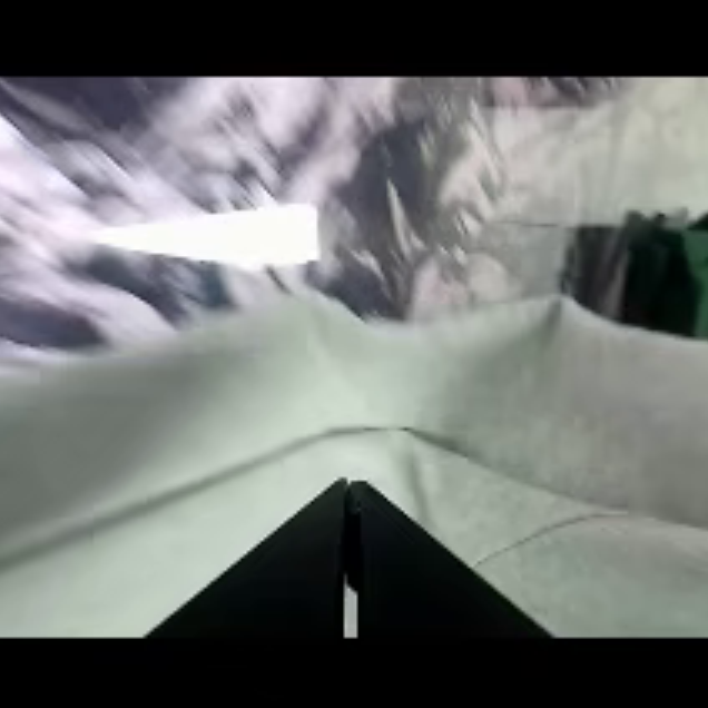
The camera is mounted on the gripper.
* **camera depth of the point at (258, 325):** 28 centimeters.
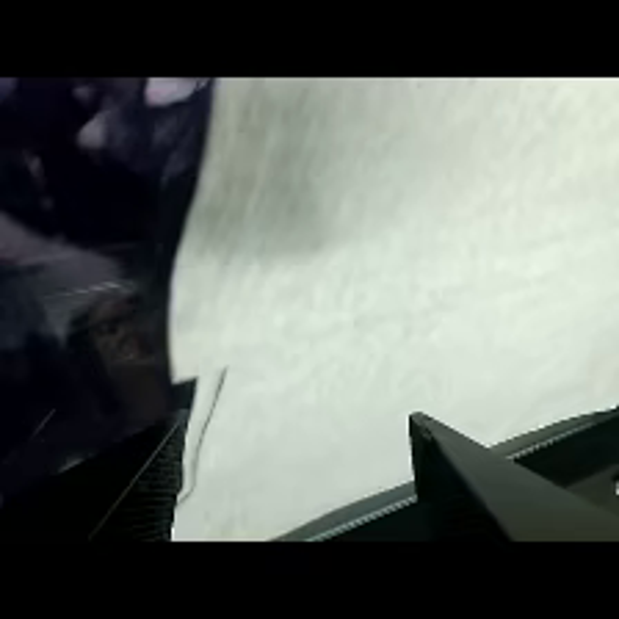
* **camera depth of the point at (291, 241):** 24 centimeters.
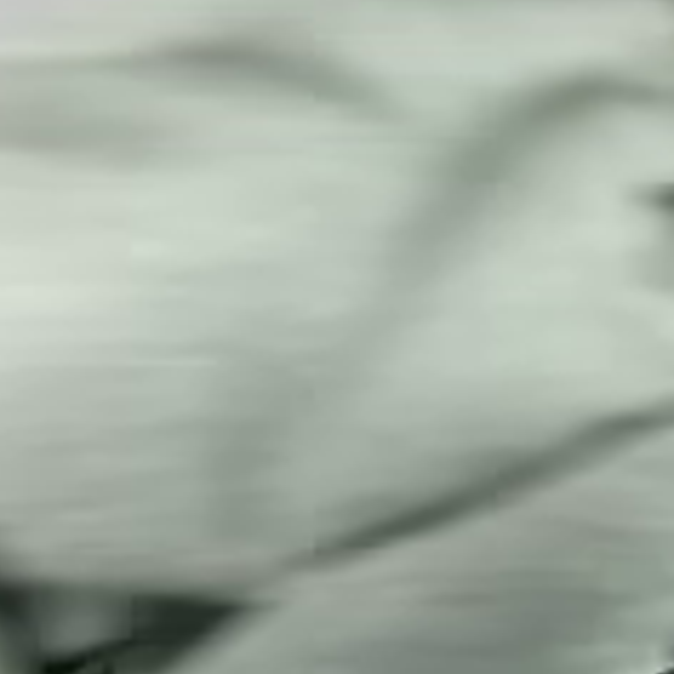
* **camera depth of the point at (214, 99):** 34 centimeters.
